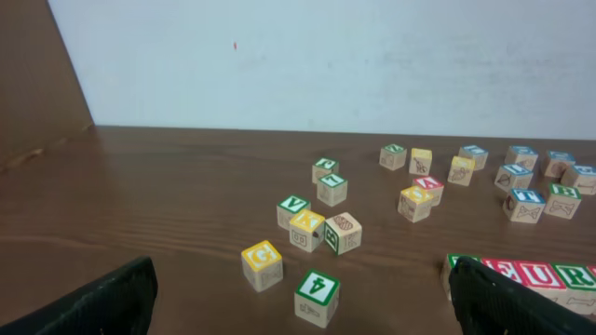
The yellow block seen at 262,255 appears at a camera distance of 28.9 centimeters.
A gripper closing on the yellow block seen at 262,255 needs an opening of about 2.9 centimeters.
